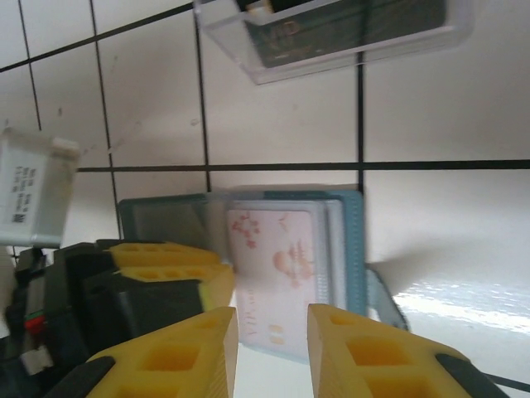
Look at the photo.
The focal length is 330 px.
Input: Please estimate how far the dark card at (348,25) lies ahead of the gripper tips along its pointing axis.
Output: approximately 9.4cm
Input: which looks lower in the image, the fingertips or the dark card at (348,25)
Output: the fingertips
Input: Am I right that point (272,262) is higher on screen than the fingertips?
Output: yes
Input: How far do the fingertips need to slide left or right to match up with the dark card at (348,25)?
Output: 3.4cm to the right
